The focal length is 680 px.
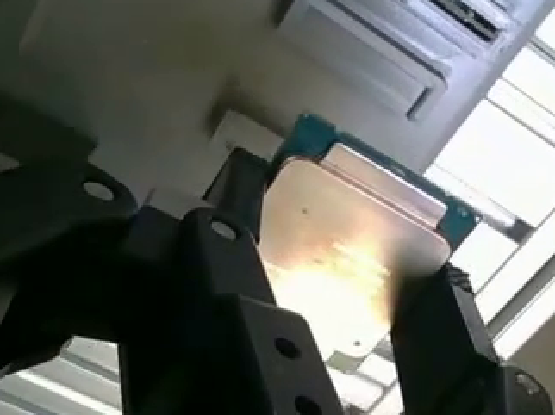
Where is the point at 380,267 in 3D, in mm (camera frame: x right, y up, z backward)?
(22, -13, -145)

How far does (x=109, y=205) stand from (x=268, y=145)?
0.140 m

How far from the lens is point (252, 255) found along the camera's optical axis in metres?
0.109

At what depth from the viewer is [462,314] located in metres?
0.132

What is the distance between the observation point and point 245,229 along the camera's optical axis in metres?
0.116

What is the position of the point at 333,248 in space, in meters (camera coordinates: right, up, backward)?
(0.012, -0.009, -0.143)

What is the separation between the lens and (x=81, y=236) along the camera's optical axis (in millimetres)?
101

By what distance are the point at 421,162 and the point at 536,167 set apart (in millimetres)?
48

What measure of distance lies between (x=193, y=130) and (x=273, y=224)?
118 millimetres

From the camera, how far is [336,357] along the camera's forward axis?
16.1cm

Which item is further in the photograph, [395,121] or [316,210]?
[395,121]

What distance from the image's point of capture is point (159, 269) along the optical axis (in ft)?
0.352

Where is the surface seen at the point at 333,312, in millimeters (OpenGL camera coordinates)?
(13, -24, -151)

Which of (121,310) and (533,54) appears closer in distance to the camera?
(121,310)

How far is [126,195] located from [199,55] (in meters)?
0.136

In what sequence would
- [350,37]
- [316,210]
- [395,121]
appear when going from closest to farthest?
[316,210] < [350,37] < [395,121]

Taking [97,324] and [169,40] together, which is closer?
[97,324]

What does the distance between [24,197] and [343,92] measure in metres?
0.160

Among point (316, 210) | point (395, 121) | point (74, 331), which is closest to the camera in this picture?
point (74, 331)

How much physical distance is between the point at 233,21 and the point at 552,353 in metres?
1.307

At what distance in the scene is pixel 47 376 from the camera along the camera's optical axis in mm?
317

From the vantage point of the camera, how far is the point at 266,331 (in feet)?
0.280

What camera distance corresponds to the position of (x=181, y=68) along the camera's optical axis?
0.793ft
